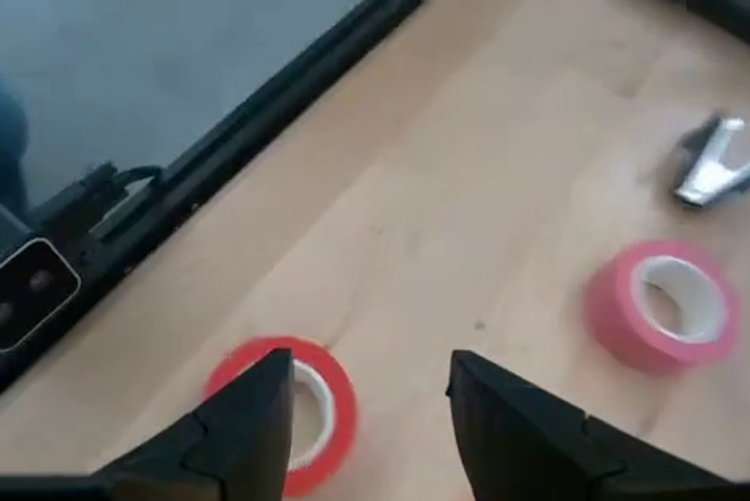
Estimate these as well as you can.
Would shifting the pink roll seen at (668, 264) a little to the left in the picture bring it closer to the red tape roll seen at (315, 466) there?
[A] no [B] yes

B

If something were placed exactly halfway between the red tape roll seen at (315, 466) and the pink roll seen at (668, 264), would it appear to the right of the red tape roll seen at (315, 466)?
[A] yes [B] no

A

